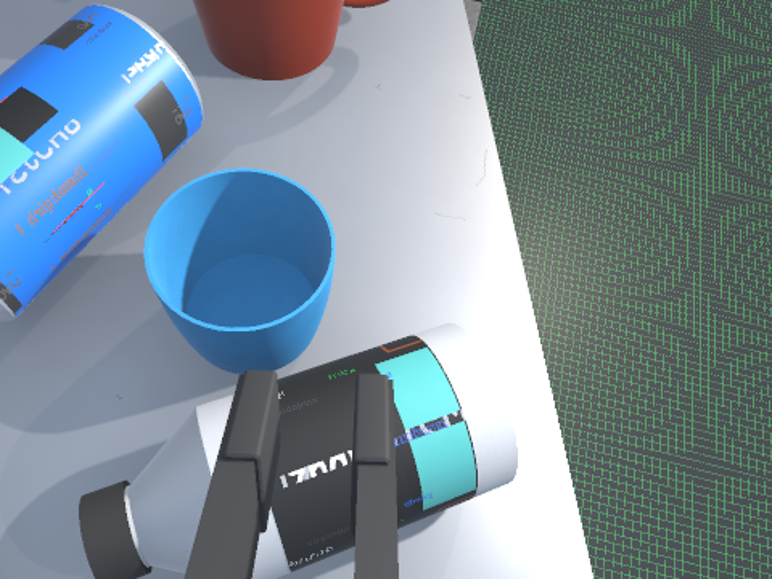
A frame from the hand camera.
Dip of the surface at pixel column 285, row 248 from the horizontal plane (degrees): 82 degrees
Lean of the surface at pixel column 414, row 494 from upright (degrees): 37 degrees
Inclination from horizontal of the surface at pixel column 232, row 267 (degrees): 1 degree
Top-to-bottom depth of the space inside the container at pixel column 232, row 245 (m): 0.054 m
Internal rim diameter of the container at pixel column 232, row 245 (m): 0.063 m
